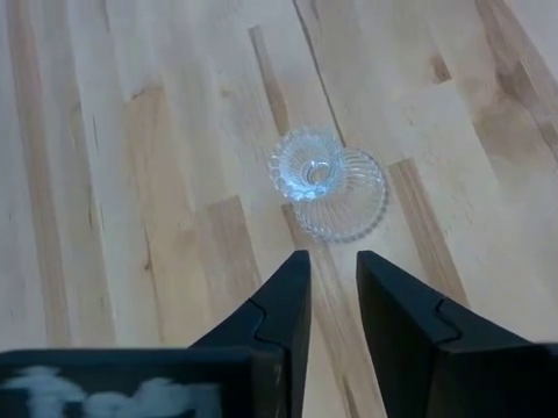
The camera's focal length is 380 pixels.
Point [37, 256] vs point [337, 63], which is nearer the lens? Point [337, 63]
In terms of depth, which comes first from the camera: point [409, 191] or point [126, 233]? Point [409, 191]
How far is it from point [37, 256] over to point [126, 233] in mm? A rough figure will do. 98 mm
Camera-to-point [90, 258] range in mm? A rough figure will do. 335 mm
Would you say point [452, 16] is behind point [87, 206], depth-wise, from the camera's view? Nope
